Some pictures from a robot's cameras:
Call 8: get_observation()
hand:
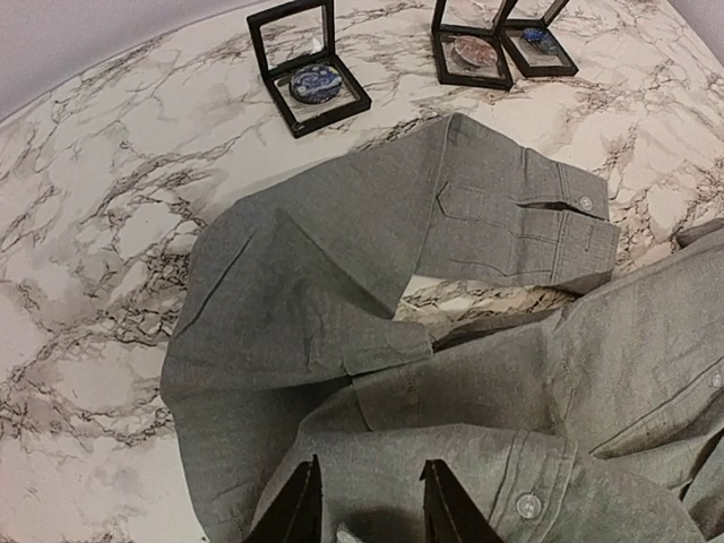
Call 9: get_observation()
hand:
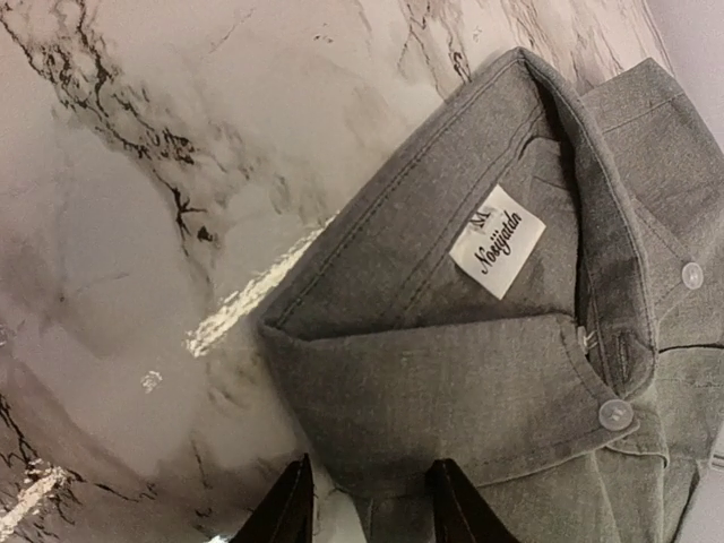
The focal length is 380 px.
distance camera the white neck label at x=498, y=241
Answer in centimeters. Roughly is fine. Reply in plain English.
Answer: Its depth is about 11 centimetres.
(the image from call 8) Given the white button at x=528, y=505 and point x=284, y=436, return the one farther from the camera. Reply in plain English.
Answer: The farther one is point x=284, y=436.
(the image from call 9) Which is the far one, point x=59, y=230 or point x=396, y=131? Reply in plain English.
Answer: The more distant is point x=396, y=131.
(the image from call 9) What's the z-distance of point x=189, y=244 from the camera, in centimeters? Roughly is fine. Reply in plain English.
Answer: Point x=189, y=244 sits about 8 centimetres away.
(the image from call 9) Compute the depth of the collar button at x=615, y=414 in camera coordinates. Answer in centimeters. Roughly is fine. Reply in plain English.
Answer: It's 10 centimetres away.
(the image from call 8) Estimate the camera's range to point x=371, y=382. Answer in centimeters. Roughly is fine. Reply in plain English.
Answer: It's about 21 centimetres away.
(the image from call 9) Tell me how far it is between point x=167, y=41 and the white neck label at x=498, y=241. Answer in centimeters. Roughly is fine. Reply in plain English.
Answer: Just about 11 centimetres.
